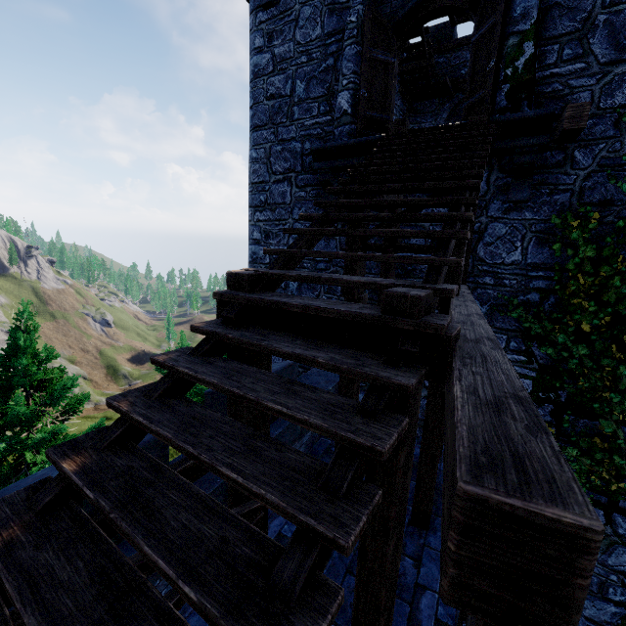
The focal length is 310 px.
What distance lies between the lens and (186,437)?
5.57 feet

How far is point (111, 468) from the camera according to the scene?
5.63 feet

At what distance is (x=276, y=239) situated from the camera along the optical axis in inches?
350

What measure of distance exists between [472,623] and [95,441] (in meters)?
3.07

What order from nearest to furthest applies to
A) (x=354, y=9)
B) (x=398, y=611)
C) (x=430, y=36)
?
(x=398, y=611) → (x=354, y=9) → (x=430, y=36)

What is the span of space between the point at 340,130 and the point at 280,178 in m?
2.10

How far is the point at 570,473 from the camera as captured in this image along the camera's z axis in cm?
81

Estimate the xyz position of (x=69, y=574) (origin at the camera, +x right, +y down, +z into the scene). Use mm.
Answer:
(-1034, 1113, 1331)

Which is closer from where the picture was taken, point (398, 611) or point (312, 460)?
point (312, 460)

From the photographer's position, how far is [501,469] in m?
0.81

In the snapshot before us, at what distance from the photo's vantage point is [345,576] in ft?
13.6

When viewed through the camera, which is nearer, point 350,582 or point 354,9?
point 350,582

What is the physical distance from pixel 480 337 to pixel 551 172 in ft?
16.9

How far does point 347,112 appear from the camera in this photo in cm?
704

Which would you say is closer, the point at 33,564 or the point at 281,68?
the point at 33,564

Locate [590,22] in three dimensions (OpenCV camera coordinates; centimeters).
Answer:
(434, -455, 490)

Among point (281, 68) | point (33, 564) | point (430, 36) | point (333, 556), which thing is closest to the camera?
point (33, 564)

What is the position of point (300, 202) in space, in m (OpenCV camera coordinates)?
(-0.32, -2.91, 8.27)

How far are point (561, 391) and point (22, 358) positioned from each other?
50.1ft

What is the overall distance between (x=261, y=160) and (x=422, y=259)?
7777mm

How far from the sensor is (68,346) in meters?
78.6

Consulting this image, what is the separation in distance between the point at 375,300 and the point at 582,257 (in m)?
3.83

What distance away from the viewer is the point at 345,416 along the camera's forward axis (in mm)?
1600
